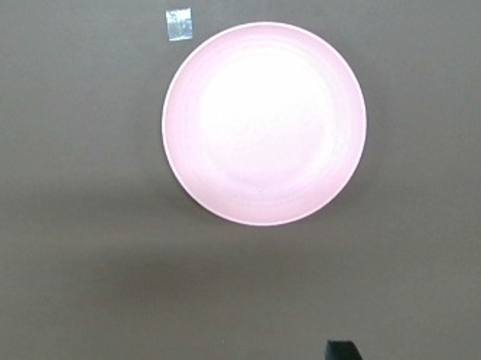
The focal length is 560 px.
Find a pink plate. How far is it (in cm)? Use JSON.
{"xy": [265, 106], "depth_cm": 55.4}
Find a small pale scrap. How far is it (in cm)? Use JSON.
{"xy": [178, 18], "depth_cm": 55.5}
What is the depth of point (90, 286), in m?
0.585
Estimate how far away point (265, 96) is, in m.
0.553
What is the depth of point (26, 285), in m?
0.585
